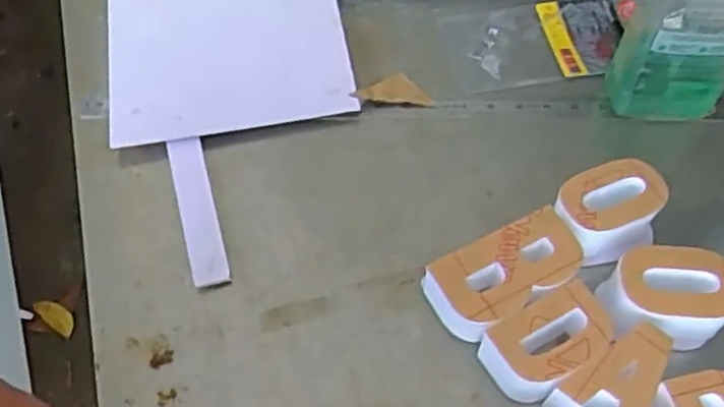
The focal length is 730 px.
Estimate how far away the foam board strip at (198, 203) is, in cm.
59.8
